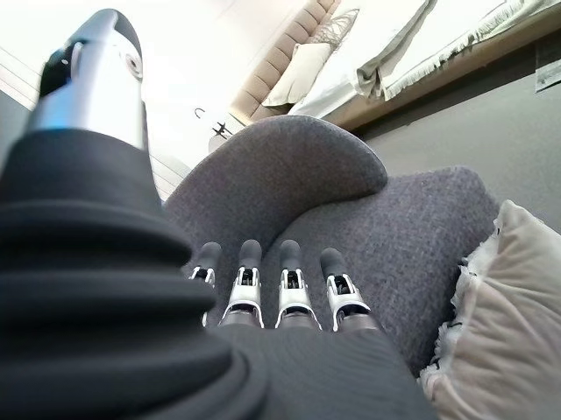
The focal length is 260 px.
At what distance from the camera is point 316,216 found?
784 mm

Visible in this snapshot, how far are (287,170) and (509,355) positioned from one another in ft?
2.061

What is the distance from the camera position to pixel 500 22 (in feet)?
2.732

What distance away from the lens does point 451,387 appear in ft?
1.114

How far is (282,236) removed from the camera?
88.5 centimetres

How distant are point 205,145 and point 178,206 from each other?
1310 millimetres

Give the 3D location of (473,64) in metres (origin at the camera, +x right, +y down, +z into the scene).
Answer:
(0.845, -0.584, 0.992)

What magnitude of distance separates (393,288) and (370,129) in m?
1.532

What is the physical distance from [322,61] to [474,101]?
1.187 m

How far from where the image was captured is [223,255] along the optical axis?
2.804 feet

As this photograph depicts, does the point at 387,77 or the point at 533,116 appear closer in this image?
the point at 533,116

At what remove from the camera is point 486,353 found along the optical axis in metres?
0.335

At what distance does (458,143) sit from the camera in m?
1.035

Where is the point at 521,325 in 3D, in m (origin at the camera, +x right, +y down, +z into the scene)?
(0.343, 0.145, 0.327)

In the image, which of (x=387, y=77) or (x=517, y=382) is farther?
(x=387, y=77)

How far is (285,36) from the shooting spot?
2.411 metres

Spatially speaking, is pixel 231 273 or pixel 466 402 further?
pixel 231 273

